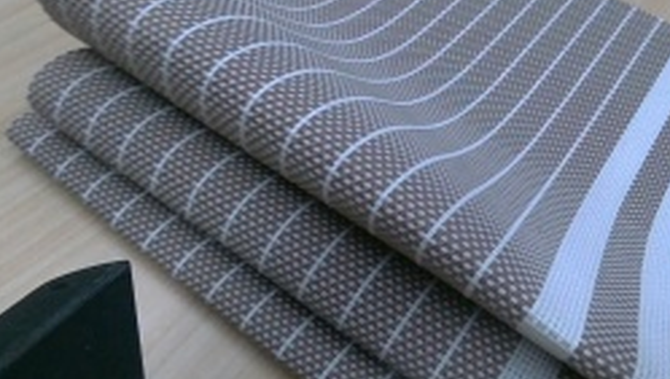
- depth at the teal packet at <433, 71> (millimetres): Not in the image.
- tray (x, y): Tray not visible.
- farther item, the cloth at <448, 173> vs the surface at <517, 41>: surface at <517, 41>
